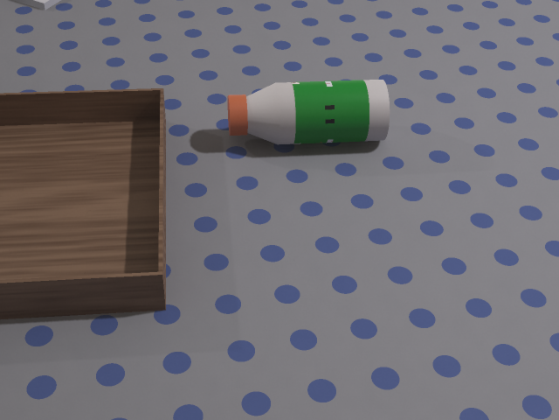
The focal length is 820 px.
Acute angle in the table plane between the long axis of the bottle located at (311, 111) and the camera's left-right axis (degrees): 6 deg
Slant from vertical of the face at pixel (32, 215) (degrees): 90 deg
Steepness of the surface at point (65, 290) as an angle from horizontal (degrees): 90 deg
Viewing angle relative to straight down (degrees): 49 deg
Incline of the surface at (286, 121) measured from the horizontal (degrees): 70 deg
